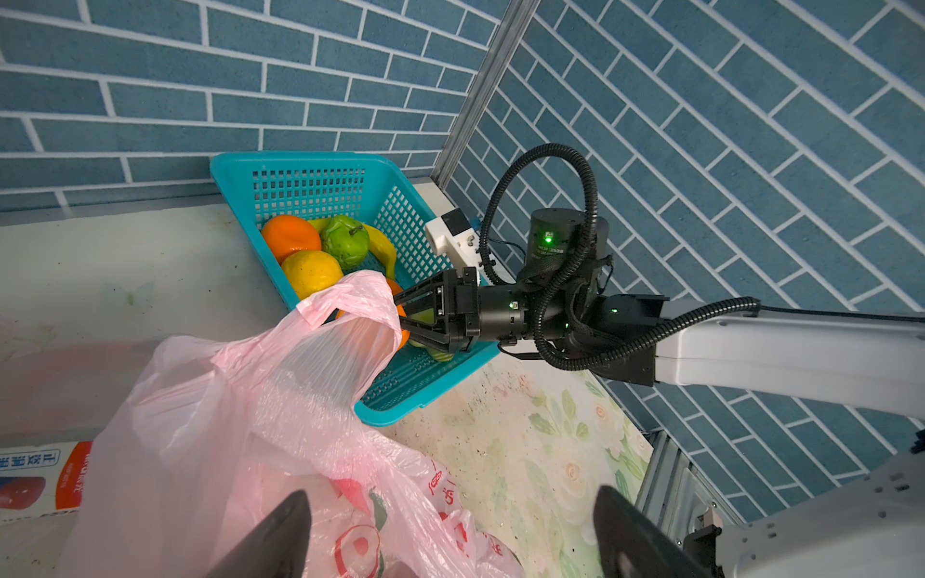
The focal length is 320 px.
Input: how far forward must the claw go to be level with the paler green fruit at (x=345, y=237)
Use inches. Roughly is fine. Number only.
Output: 15
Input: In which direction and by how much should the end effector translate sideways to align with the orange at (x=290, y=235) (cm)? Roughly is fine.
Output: 20 to the left
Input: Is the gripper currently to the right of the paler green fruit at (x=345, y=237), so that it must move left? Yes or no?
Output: yes
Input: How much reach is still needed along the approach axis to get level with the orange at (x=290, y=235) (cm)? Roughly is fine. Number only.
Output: 36
